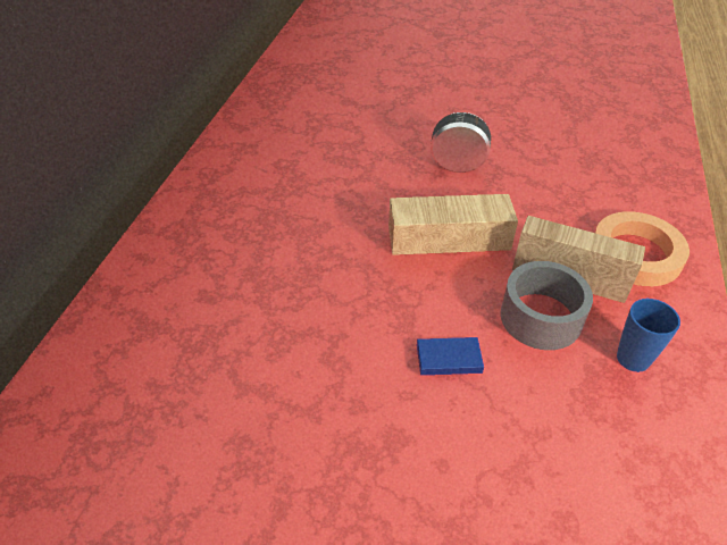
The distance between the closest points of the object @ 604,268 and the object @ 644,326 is 6 cm.
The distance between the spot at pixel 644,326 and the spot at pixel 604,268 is 8 cm.
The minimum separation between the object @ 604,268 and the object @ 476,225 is 1 cm.
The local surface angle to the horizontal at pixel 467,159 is 90°.
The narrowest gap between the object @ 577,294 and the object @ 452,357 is 4 cm.
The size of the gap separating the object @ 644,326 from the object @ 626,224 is 10 cm.
